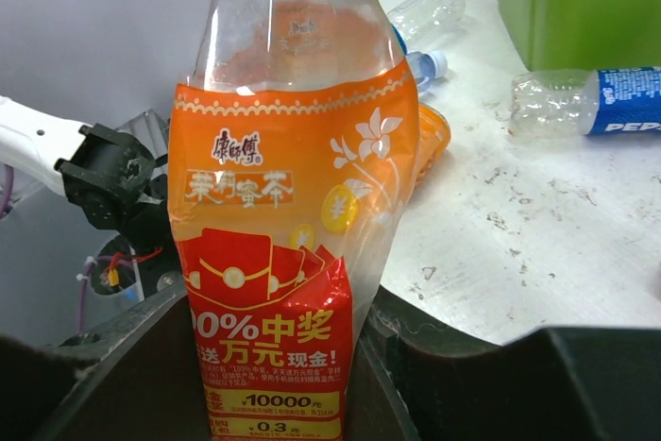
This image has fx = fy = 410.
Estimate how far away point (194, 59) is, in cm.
67.8
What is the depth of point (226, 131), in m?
0.080
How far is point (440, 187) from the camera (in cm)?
41.4
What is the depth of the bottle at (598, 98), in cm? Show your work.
True span ≈ 5.4 cm
Endpoints: (598, 70), (600, 133)
Span in pixels = √((600 - 598)² + (133 - 70)²) = 63 px
Depth = focal length × true span / span in pixels = 410 × 5.4 / 63 = 35.1 cm
